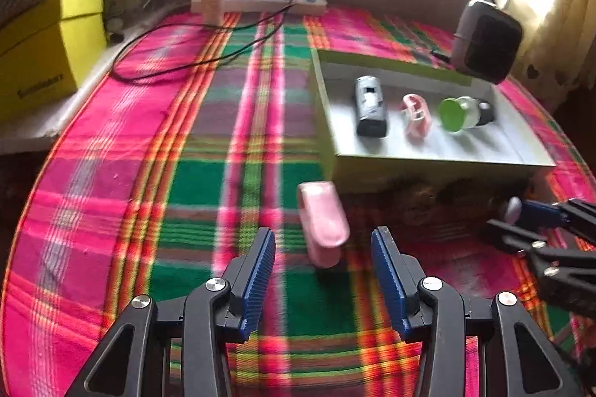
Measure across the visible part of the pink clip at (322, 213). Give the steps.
Physical size ≈ 4.6 cm
Opposite edges: (315, 182), (334, 265)
Size in pixels = √((334 − 315)² + (265 − 182)²) = 85 px
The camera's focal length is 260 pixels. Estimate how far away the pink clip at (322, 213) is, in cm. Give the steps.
Distance = focal length × physical size ÷ size in pixels = 260 × 4.6 ÷ 85 = 14.1 cm
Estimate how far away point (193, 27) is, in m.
0.33
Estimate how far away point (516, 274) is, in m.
0.15
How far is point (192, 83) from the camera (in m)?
0.23
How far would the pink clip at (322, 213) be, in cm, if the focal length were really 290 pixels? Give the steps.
Distance = focal length × physical size ÷ size in pixels = 290 × 4.6 ÷ 85 = 15.7 cm
